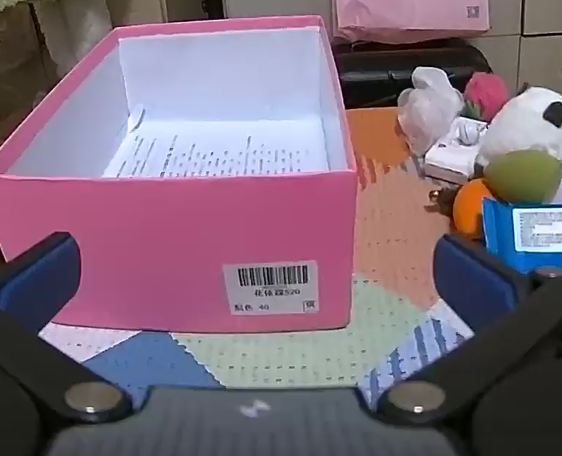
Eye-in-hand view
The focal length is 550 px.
- is the bed near (394,244) closer than 0.18 m to the camera
- No.
- How far do you reckon the pink box near (172,237) is from the bed near (394,244), in m? Round it. Use a full sentence.
- From the pink box near (172,237) to the bed near (394,244) it is 0.17 m.
- what is distance between the surface at (414,270) and the surface at (219,329)
Answer in m. Round it. Use a full sentence.
- The segment joining the surface at (414,270) and the surface at (219,329) has a length of 0.13 m.
- Which is nearer to us in this shot, the surface at (550,198) or the pink box near (172,237)? Use a full sentence.
- Between the pink box near (172,237) and the surface at (550,198), the nearer to the camera turns out to be the pink box near (172,237).
- Tell me which of the surface at (68,1) and the surface at (414,270) sits nearer to the lens. Use a full sentence.
- Of the surface at (414,270) and the surface at (68,1), the one nearer the lens is the surface at (414,270).
